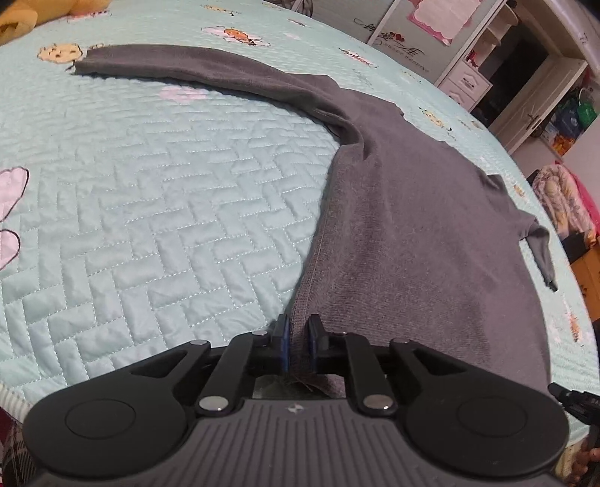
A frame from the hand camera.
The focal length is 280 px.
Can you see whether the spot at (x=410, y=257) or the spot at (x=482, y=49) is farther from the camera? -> spot at (x=482, y=49)
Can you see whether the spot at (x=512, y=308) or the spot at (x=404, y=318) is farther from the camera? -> spot at (x=512, y=308)
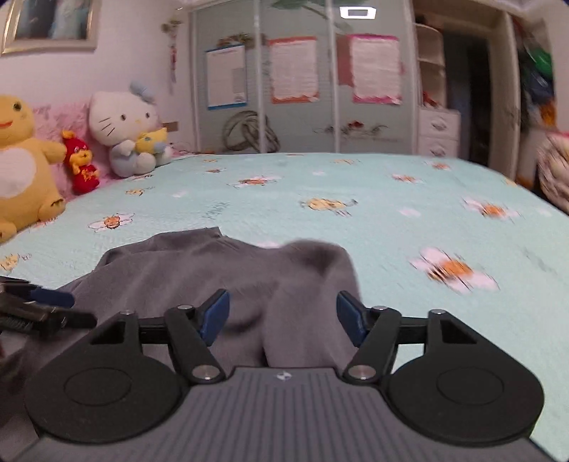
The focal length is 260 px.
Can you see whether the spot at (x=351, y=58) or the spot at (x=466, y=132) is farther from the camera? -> spot at (x=466, y=132)
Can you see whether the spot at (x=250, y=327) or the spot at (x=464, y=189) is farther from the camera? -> spot at (x=464, y=189)
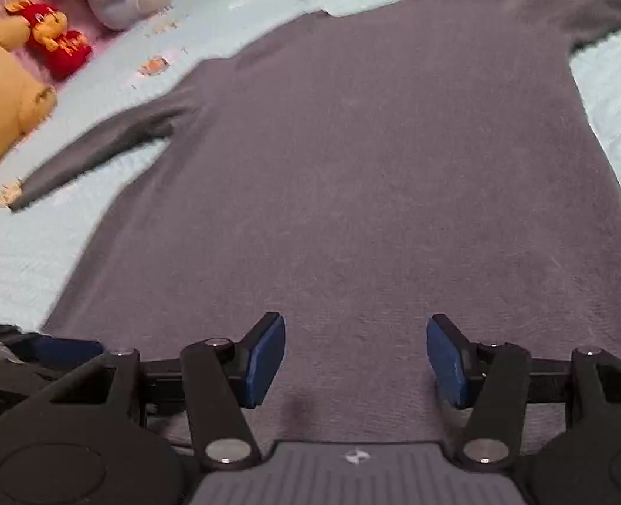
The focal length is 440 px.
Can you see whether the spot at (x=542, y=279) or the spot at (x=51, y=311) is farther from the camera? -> spot at (x=51, y=311)
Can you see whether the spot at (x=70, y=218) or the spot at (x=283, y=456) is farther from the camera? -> spot at (x=70, y=218)
